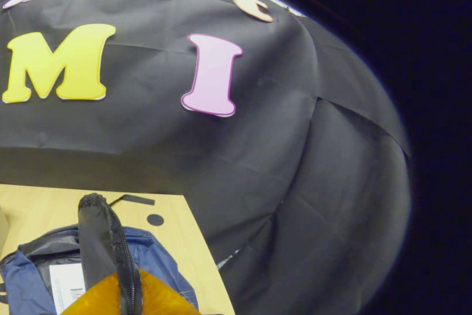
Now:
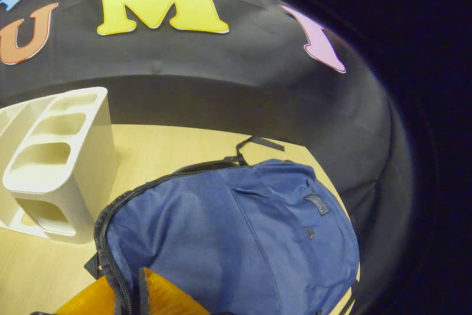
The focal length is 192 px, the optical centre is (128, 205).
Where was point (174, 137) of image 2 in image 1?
[55, 200]
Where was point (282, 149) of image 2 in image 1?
[152, 203]
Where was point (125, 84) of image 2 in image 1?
[18, 155]
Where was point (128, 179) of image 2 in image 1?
[15, 238]
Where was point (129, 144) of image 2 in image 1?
[20, 208]
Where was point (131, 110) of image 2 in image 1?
[24, 176]
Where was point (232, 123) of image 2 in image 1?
[105, 184]
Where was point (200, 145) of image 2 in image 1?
[73, 207]
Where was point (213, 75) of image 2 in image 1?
[85, 146]
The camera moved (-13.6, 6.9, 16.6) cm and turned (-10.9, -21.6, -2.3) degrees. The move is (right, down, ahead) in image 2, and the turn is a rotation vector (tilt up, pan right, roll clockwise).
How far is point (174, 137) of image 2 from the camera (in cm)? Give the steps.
In image 1: (55, 200)
Lens distortion: too large to triangulate
Depth by eye ≈ 51.6 cm
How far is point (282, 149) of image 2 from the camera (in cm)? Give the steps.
In image 1: (152, 203)
Lens distortion: too large to triangulate
Depth by eye ≈ 42.9 cm
